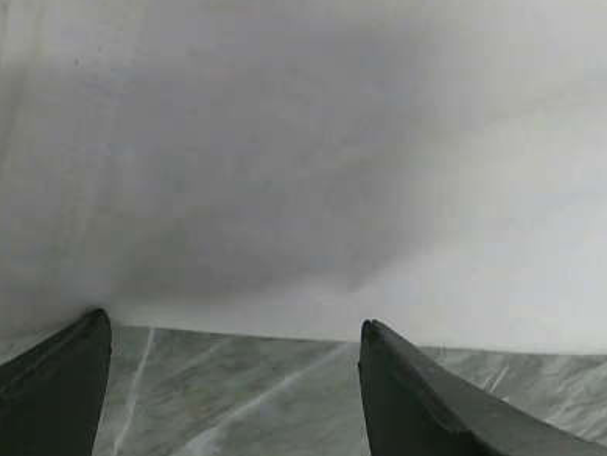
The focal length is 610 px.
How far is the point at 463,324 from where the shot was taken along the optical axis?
20.3cm

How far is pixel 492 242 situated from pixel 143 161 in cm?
10.7

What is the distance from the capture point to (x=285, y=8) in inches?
4.95

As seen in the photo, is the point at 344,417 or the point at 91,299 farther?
the point at 344,417

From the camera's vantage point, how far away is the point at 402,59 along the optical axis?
0.14 meters

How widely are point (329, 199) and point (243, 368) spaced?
0.195 feet

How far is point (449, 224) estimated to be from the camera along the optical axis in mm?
175

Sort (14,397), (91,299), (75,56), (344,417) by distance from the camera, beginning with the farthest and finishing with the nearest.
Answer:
(344,417)
(91,299)
(75,56)
(14,397)

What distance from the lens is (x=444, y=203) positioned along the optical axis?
170 mm

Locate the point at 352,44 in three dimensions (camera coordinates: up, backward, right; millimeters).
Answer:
(40, -135, 10)

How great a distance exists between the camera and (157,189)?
136mm

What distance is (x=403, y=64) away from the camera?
0.14 m

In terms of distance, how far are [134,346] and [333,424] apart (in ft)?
0.27

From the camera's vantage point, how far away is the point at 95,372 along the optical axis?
0.13 meters

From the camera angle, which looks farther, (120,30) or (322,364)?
(322,364)

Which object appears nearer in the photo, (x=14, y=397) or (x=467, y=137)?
(x=14, y=397)

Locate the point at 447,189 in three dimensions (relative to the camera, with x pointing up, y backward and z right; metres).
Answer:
(0.010, -0.168, 0.038)

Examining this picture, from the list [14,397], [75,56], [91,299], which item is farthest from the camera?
[91,299]

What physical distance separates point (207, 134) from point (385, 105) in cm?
4.3

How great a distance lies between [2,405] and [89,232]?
57mm

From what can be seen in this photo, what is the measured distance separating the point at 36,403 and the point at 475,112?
0.12 meters

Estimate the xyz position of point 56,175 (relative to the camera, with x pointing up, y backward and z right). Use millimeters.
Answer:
(11, -126, -52)

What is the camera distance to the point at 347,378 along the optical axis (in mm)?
199
